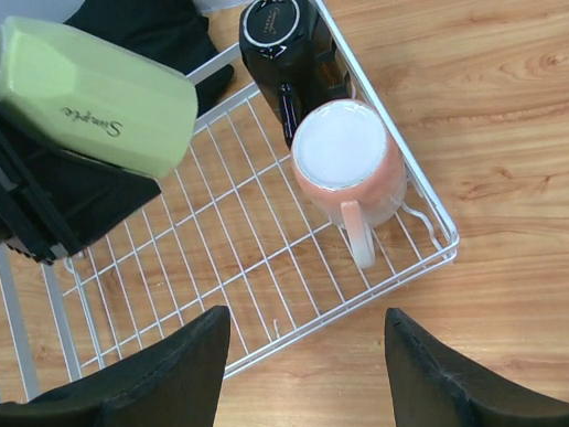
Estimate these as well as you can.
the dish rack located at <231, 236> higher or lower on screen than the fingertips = higher
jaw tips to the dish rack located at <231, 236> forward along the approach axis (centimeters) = 25
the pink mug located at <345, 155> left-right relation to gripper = right
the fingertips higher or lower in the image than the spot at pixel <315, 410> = higher
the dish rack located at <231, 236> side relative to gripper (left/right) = left
